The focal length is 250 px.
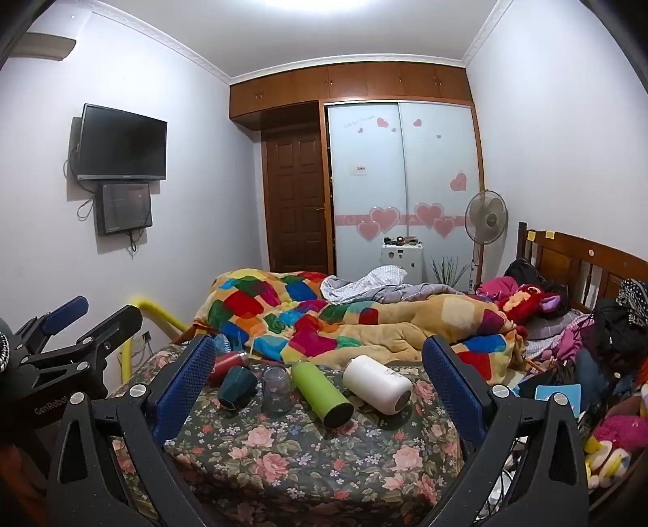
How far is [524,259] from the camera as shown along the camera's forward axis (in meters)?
1.13

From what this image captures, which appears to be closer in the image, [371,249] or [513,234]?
[513,234]

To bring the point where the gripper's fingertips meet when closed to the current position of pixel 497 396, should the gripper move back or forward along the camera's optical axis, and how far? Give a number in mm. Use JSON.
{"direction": "back", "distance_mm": 66}

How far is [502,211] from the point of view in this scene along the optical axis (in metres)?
1.50

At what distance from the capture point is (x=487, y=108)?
1.49 meters

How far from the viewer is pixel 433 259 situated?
86.53 inches

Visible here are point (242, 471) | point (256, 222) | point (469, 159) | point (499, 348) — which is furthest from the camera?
point (256, 222)

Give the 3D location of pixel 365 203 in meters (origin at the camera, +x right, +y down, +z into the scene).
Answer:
(0.465, -0.603, 2.259)

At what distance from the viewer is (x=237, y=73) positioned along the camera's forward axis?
2.01m

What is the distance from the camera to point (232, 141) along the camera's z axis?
2388 millimetres

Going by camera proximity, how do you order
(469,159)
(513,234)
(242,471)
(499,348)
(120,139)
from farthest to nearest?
(469,159) > (513,234) > (120,139) > (499,348) > (242,471)

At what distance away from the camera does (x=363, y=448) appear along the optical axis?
353 mm

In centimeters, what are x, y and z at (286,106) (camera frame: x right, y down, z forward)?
(-30.3, -163.1, 214.4)

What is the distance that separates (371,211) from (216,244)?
4.896 feet

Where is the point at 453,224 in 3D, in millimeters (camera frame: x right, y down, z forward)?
(1293, -406, 2086)

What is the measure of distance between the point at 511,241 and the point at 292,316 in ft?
5.69

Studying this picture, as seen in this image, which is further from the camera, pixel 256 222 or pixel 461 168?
pixel 256 222

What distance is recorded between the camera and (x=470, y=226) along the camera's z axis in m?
1.60

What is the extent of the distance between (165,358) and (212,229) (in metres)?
1.66

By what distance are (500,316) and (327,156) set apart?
2.00 metres

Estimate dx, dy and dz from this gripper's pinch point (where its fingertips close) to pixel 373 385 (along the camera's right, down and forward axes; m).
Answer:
(0.107, 0.185, 0.299)

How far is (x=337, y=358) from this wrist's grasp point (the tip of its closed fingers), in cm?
66.8

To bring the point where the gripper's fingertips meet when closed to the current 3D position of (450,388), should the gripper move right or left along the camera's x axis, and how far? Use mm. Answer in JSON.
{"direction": "right", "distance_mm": 55}

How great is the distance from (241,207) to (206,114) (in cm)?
114.4

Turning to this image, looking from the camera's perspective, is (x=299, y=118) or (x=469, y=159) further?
(x=299, y=118)

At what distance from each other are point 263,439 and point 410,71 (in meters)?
2.82

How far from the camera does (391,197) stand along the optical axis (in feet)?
7.17
